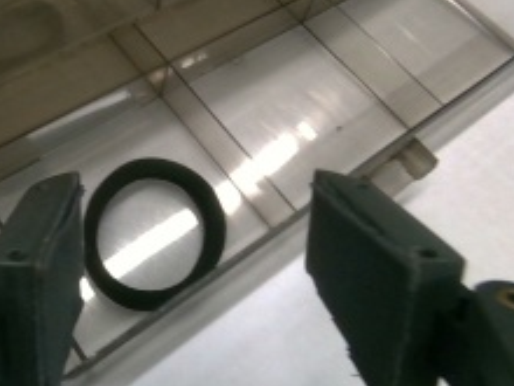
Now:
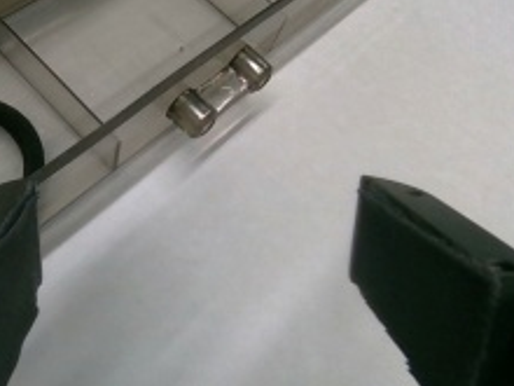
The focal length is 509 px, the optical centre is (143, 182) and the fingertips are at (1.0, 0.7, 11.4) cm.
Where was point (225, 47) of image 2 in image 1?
[396, 143]
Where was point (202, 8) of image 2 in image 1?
[356, 89]
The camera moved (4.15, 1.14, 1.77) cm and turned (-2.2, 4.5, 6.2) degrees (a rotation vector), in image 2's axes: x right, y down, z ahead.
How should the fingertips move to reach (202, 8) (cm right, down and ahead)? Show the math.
Match in image 1: (356, 89)
Lens distortion: small
Corrected for the turn = (356, 89) rotated by (2.2, -4.5, -6.2) degrees = (300, 52)
Shift in x = 300 - 202 = 98 px
Pixels from centre = 300 - 143 = 157 px
Depth = (focal length * move right - pixels from centre * move ahead) / shift = (509 * 4.15 - 157 * 1.77) / 98 = (2112.35 - 277.89) / 98 = 1834.46 / 98 = 18.7 cm
Right of the camera = (x - centre x) * depth / focal length = (202 - 143) * 18.7 / 509 = 2.2 cm
Down from the camera = (y - centre y) * depth / focal length = (8 - 182) * 18.7 / 509 = -6.4 cm
From the fingertips = (right, down, depth) - fingertips = (2.2, -6.4, 18.7) - (1.0, 0.7, 11.4) = (1.2, -7.1, 7.3) cm
Between the fingers? no
